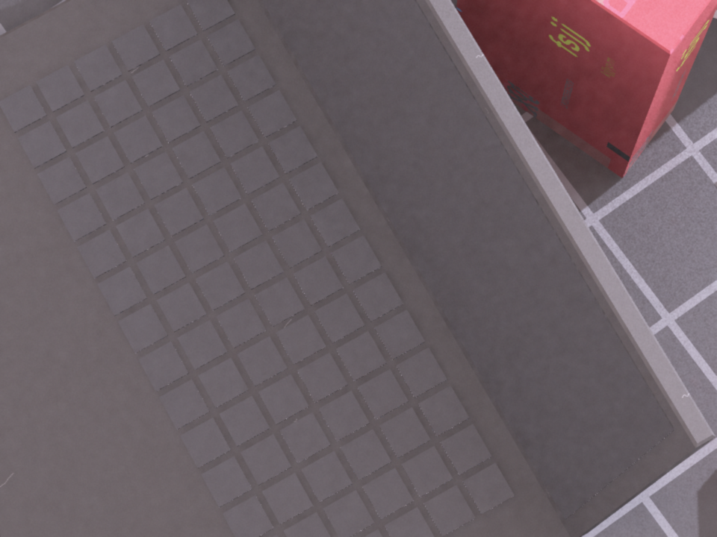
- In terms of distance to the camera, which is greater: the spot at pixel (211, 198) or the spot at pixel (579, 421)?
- the spot at pixel (211, 198)
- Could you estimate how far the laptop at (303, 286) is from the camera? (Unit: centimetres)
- 87 cm
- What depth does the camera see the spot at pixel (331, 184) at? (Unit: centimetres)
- 88 cm
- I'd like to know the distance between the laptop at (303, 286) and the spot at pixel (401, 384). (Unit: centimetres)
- 6 cm
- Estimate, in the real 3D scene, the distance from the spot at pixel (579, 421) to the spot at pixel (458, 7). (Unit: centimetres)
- 19 cm
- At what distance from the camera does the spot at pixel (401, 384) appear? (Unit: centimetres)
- 86 cm
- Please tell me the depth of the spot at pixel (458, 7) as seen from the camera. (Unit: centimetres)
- 83 cm
